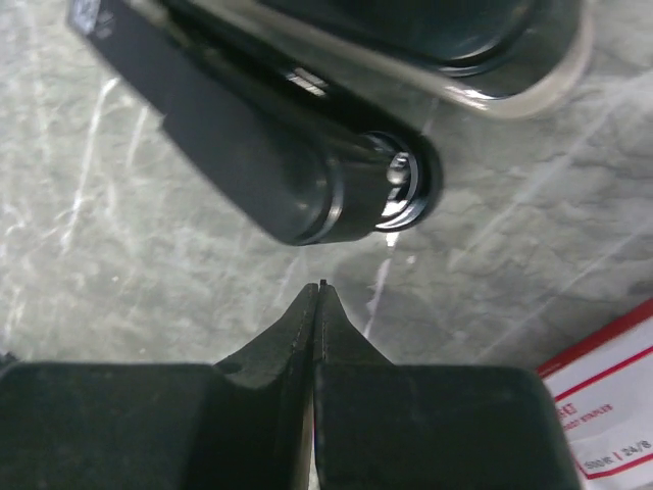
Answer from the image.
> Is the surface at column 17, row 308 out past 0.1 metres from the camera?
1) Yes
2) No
1) Yes
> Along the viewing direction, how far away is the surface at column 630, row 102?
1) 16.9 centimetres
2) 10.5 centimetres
2) 10.5 centimetres
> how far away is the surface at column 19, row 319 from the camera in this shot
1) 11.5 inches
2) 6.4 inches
1) 11.5 inches
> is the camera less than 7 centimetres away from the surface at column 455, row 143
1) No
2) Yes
1) No
